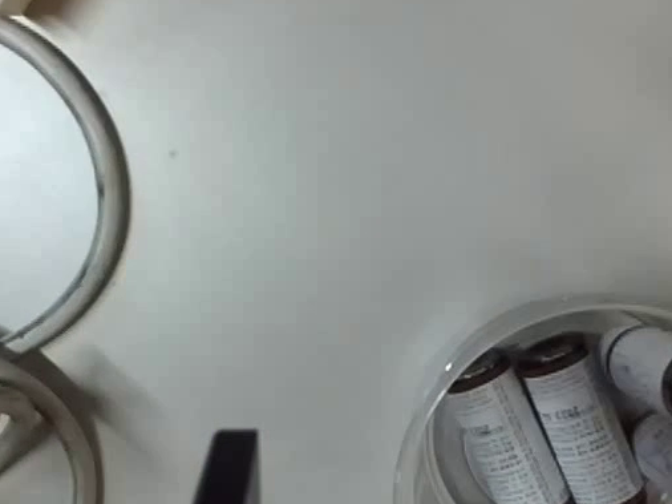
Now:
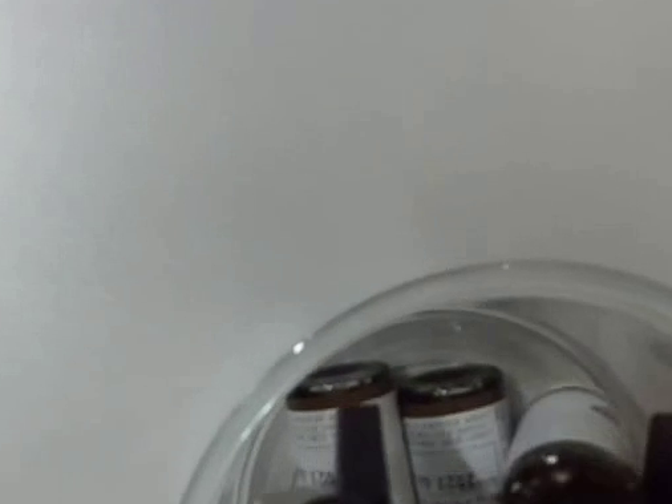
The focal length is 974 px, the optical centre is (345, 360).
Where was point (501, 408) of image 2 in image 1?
[588, 361]
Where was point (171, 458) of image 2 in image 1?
[384, 441]
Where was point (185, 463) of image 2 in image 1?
[393, 442]
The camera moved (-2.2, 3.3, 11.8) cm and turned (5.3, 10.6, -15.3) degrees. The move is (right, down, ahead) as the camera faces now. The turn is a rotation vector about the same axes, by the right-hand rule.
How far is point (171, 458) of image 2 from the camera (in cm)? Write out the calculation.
Same point in image 1: (384, 441)
Lens distortion: small
Corrected for the turn = (384, 441) rotated by (-5.3, -10.6, 15.3) degrees = (168, 517)
Disparity in y = 517 − 458 = 59 px
Pixels from centre = 517 − 360 = 157 px
Depth = (focal length × move down − pixels from centre × move ahead) / disparity = (974 × 3.3 − 157 × 11.8) / 59 = (3214.2 − 1852.6) / 59 = 1361.6 / 59 = 23.1 cm
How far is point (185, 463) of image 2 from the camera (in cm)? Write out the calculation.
Same point in image 1: (393, 442)
Lens distortion: small
Corrected for the turn = (393, 442) rotated by (-5.3, -10.6, 15.3) degrees = (177, 520)
Disparity in y = 520 − 463 = 57 px
Pixels from centre = 520 − 360 = 160 px
Depth = (focal length × move down − pixels from centre × move ahead) / disparity = (974 × 3.3 − 160 × 11.8) / 57 = (3214.2 − 1888) / 57 = 1326.2 / 57 = 23.3 cm
